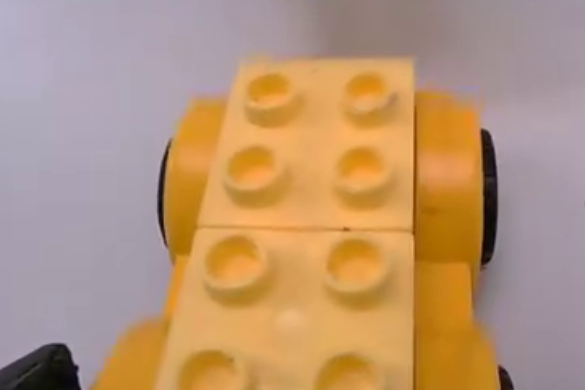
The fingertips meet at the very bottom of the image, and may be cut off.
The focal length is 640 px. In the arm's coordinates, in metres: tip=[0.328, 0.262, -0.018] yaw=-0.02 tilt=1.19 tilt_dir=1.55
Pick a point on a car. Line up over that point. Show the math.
Car: pixel (297, 301)
Spot straight below the gripper: (382, 377)
Error right in the image ≈ -0.011 m
Error up in the image ≈ 0.002 m
Image right, in the arm's axes = (cos(yaw), sin(yaw)) = (cos(-0.02), sin(-0.02)) = (1.000, -0.020)
Image up, in the arm's axes = (-sin(yaw), cos(yaw)) = (0.020, 1.000)
Move = error right × image right + error up × image up = -0.011 × (1.000, -0.020) + 0.002 × (0.020, 1.000) = (-0.011, 0.002) m
Target = tip + move = (0.328, 0.262) + (-0.011, 0.002) = (0.317, 0.264) m
Length of the move = √((-0.011)² + 0.002²) = 0.011 m
Already lined up (within 0.02 m)? 0.011 < 0.02, so yes
